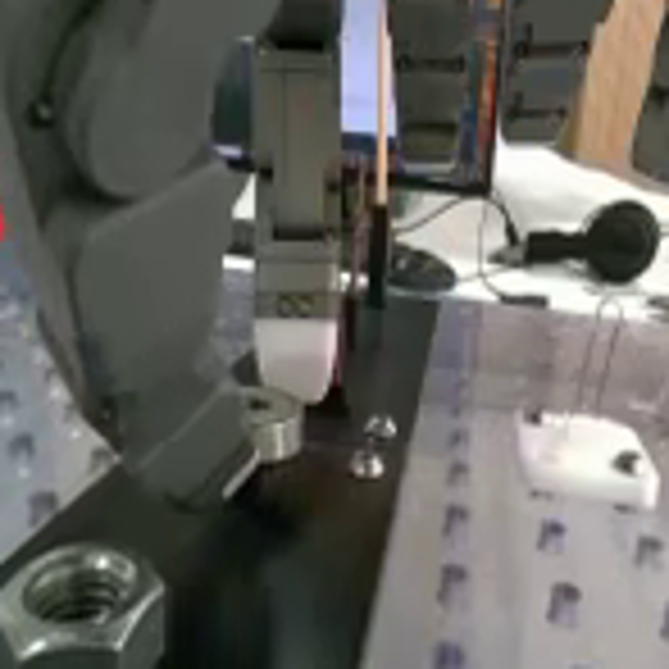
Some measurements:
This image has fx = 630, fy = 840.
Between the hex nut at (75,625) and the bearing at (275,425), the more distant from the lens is the bearing.
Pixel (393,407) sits 201 millimetres from the camera.
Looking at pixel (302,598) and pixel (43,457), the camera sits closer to pixel (302,598).
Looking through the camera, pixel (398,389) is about 216 millimetres away.
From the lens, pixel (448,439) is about 201 millimetres away.
